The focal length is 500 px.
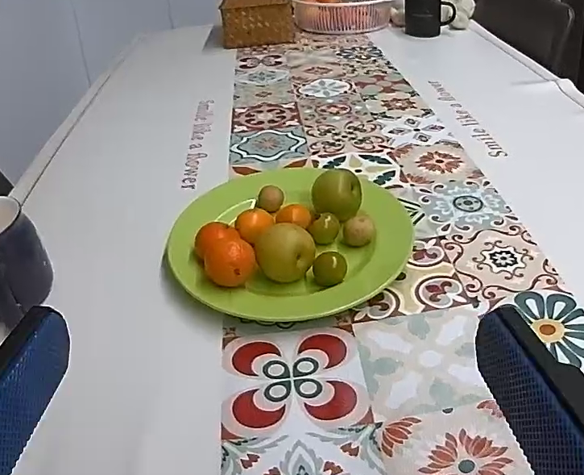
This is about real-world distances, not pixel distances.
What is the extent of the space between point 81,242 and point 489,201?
1.435ft

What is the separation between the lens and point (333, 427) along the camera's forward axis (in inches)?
12.36

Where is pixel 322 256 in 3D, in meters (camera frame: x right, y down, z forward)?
(0.025, 0.016, 0.408)

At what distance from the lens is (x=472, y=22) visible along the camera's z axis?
1.108 m

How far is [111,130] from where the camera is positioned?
727mm

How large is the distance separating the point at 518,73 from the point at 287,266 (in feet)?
2.213

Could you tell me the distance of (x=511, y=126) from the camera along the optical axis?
64.2cm

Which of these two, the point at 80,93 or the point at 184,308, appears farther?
the point at 80,93

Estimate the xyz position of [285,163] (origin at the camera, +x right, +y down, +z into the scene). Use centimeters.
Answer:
(-0.8, -9.0, 60.1)

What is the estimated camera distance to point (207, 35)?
3.819 feet

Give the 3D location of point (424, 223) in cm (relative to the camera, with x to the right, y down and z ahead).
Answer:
(13.2, -1.2, 48.2)

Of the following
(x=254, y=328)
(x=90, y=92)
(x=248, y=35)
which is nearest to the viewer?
(x=254, y=328)

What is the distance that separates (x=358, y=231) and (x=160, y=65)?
0.744 meters

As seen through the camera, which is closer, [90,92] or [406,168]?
[406,168]

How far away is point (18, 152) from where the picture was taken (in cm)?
143.2

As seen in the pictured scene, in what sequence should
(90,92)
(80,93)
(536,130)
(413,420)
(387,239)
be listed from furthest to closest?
(80,93), (90,92), (536,130), (387,239), (413,420)

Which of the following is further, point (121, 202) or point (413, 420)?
point (121, 202)

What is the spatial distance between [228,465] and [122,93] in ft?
2.482

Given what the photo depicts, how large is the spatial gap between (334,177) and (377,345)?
173mm

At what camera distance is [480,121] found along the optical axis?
2.163 ft

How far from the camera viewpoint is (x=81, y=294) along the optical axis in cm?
43.0

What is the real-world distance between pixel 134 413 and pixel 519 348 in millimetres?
299

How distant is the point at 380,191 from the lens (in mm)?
495
